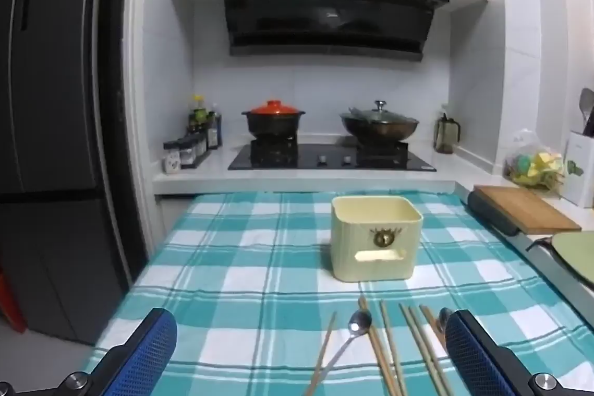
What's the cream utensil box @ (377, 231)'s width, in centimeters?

16.5 cm

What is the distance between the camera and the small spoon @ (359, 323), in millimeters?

474 mm

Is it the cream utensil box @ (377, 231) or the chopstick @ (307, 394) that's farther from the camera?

The cream utensil box

